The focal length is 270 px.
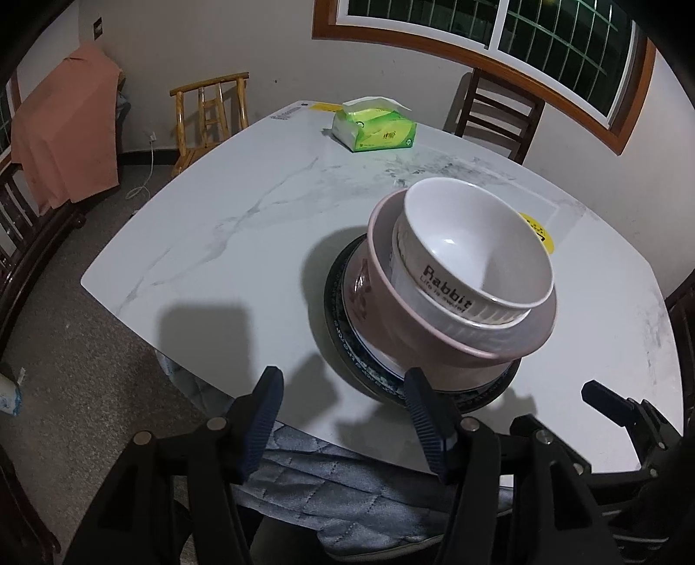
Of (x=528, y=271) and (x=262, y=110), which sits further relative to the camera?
(x=262, y=110)

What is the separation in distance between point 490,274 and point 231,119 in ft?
5.105

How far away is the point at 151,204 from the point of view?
325 millimetres

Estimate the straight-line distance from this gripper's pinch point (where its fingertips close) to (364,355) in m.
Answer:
0.065

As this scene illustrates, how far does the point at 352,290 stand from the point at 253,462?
0.530 feet

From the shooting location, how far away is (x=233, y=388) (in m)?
0.203

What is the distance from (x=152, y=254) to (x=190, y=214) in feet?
0.256

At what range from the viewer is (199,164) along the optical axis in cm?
38.7

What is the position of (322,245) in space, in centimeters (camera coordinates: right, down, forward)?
(-2.2, -6.2, 29.2)

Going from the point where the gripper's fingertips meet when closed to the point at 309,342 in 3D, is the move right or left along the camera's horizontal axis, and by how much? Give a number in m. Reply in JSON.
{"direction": "left", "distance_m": 0.028}

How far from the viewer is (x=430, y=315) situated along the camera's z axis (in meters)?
0.145

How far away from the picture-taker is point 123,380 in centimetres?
73.8

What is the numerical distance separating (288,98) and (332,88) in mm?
231

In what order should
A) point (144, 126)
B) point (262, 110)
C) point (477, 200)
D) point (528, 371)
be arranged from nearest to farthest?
point (477, 200) < point (528, 371) < point (262, 110) < point (144, 126)

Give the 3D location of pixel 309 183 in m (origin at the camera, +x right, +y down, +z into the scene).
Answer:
(-0.047, -0.169, 0.357)

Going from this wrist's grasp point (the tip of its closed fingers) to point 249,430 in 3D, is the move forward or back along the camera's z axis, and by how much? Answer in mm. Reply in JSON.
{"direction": "back", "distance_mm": 56}

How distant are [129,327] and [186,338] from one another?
3.27 inches

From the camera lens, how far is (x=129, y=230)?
0.963 ft

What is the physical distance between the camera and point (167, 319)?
9.02 inches

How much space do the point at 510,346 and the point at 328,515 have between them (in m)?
0.204

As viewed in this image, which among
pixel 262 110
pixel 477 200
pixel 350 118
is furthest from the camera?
pixel 262 110

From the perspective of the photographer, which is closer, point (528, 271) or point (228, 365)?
point (528, 271)

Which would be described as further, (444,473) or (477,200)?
(477,200)

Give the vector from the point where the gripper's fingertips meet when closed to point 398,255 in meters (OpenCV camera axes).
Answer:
(0.034, -0.062, 0.025)

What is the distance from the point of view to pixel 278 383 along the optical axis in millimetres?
107

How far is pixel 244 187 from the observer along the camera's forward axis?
0.345 m

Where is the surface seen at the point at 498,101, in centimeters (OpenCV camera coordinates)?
(65.0, -82.7, 73.1)
